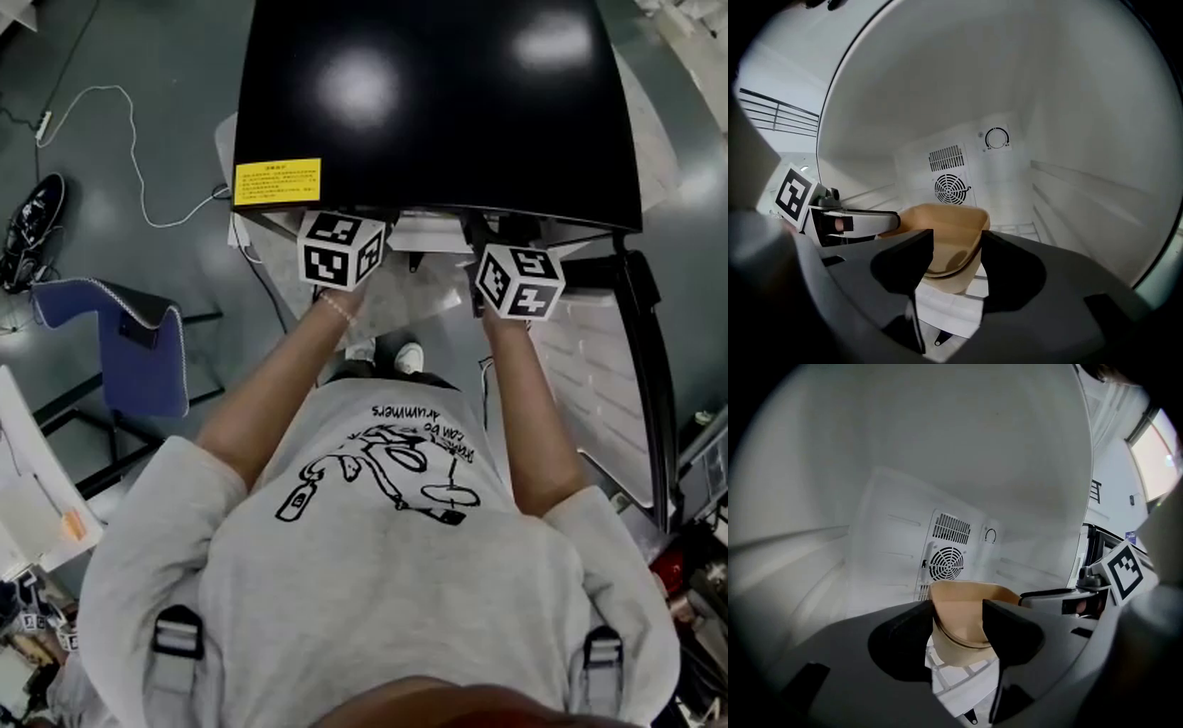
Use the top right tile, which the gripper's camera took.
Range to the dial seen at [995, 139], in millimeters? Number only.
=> 195
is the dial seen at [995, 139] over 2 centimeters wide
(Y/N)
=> Y
